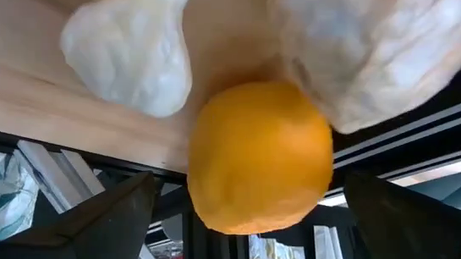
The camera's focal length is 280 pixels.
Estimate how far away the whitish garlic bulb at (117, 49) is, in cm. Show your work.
Real size: about 2.9 cm
Opposite edges: (62, 49), (186, 49)
Size in the image = 186 - 62 = 124 px
Depth = focal length * real size / size in the image = 280 * 2.9 / 124 = 6.5 cm
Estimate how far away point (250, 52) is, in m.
0.09
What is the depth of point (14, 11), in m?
0.07
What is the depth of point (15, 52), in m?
0.08
